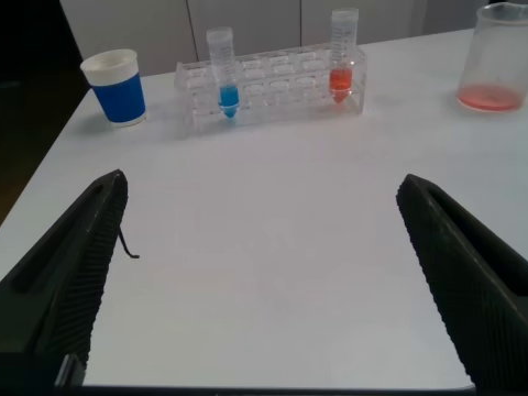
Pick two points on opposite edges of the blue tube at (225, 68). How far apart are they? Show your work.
Actual size ≈ 10.9 cm
Endpoints: (217, 27), (235, 116)
Size in pixels = √((235 − 217)² + (116 − 27)²) = 91 px
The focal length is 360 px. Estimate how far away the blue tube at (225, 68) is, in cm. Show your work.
Depth = focal length × actual size / size in pixels = 360 × 10.9 / 91 = 43.1 cm
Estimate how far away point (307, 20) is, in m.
1.262
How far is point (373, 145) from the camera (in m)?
0.409
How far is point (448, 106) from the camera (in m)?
0.450
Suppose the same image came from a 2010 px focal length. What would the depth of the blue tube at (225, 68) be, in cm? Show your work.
Depth = focal length × actual size / size in pixels = 2010 × 10.9 / 91 = 240.8 cm
